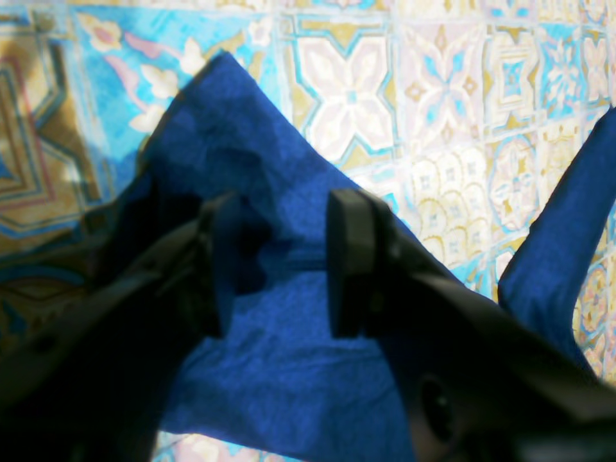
**Question:** In this photo, does point (219,365) lie less than 35 centimetres from the point the shot was taken from? Answer yes or no.
**Answer:** Yes.

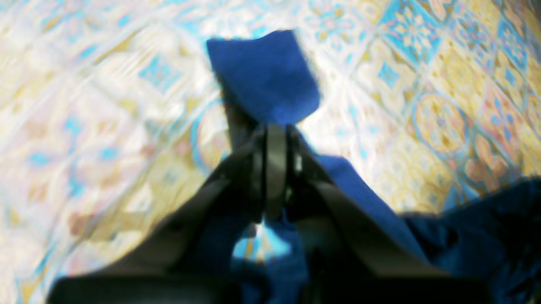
**Question:** In this photo, does point (364,121) lie less than 19 centimetres from the point the shot was taken from? Answer yes or no.
**Answer:** No.

